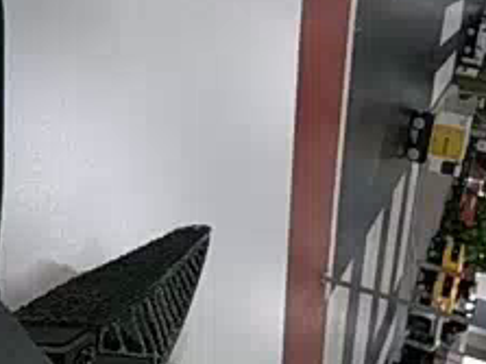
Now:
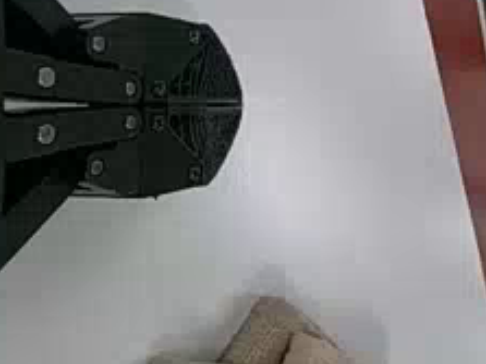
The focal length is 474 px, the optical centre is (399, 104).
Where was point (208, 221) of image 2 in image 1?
[57, 189]
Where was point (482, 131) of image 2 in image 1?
[316, 203]
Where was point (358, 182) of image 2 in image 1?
[198, 198]
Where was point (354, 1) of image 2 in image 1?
[242, 43]
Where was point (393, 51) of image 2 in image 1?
[262, 94]
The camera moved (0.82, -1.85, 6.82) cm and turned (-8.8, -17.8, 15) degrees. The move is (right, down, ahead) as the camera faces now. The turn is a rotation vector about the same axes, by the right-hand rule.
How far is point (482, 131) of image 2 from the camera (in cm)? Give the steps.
Same point in image 1: (316, 203)
Lens distortion: small
Corrected for the turn = (316, 203) rotated by (8.8, 17.8, -15) degrees = (482, 128)
Parallax in y = 128 - 131 = -3 px, too small to triangulate
Depth by eye ~ 313.7 cm
